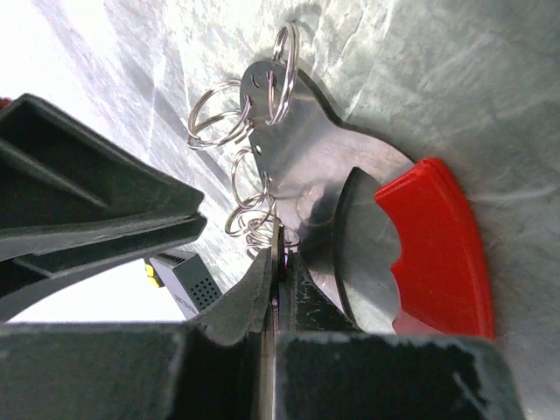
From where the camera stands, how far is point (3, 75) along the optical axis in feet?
2.250

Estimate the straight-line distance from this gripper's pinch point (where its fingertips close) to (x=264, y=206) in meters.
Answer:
0.024

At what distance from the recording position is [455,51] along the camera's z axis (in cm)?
6.2

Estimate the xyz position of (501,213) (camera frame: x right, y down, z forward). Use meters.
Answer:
(0.043, 0.001, 0.070)

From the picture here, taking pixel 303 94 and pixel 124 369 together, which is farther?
pixel 303 94

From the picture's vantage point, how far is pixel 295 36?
3.57 inches

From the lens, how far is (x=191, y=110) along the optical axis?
0.168 metres

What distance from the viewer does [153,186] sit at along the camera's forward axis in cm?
15.7

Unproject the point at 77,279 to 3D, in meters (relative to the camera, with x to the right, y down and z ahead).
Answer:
(-0.088, 0.030, 0.169)

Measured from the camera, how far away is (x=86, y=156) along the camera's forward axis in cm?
15.9

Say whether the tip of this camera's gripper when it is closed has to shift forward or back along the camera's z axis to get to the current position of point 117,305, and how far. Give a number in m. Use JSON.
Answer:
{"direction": "forward", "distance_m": 0.545}

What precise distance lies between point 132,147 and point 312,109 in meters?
0.259

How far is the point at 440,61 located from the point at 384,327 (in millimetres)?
93

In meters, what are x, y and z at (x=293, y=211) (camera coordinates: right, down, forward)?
(0.005, 0.001, 0.136)

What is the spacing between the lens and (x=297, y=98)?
0.101 meters

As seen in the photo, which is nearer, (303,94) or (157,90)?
(303,94)

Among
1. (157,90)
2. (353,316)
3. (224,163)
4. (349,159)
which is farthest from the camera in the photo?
(157,90)

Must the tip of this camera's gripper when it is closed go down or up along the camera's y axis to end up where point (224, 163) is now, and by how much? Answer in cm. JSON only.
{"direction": "up", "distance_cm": 3.9}

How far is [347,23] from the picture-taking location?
0.077 metres

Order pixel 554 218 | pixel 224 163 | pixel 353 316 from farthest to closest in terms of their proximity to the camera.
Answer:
pixel 224 163
pixel 353 316
pixel 554 218

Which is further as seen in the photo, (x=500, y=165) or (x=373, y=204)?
(x=373, y=204)

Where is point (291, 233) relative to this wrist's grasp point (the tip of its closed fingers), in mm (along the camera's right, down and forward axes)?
(2, -9, -3)

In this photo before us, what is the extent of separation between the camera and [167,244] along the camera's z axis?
0.175 meters

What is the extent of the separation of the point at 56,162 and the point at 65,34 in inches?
8.35

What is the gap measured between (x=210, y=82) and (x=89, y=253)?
91mm

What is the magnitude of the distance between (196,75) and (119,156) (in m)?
0.046

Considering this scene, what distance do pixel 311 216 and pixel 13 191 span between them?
112mm
